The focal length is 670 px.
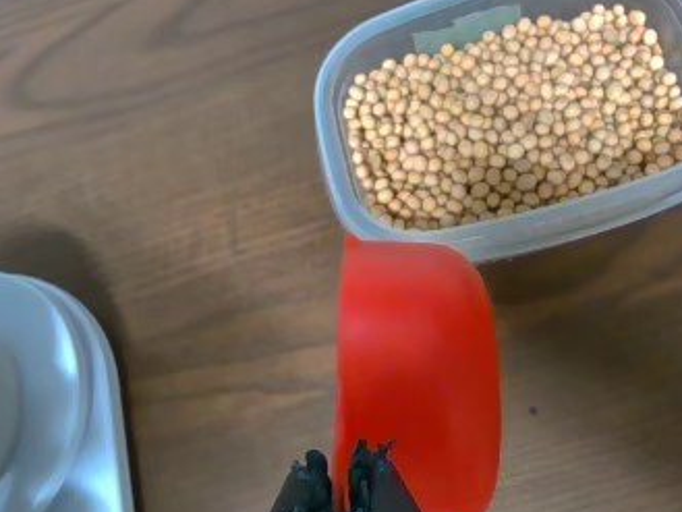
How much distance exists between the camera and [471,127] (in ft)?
0.942

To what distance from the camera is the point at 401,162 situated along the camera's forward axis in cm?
28.9

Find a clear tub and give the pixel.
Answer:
[533, 220]

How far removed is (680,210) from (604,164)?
0.224ft

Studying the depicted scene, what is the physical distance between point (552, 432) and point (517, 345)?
41mm

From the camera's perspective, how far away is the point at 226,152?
37.7 cm

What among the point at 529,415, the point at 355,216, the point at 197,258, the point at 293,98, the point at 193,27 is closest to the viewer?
the point at 355,216

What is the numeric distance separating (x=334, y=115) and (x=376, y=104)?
22 mm

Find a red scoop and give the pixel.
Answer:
(421,376)

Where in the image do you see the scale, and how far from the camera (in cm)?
[92,469], 30.1 cm

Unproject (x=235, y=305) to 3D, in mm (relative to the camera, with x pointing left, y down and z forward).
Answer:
(54, 26, 342)

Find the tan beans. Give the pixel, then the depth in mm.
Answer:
(517, 106), 288 mm

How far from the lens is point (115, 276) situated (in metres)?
0.363

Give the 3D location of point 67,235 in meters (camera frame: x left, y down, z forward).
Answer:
(0.157, -0.012, 0.381)

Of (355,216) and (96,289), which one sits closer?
(355,216)

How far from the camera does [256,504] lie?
0.303 m

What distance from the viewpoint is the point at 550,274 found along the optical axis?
31.4 cm

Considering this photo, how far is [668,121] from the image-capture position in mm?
272

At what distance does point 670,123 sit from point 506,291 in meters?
0.098

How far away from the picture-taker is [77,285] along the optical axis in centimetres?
36.7

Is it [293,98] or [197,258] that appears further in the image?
[293,98]
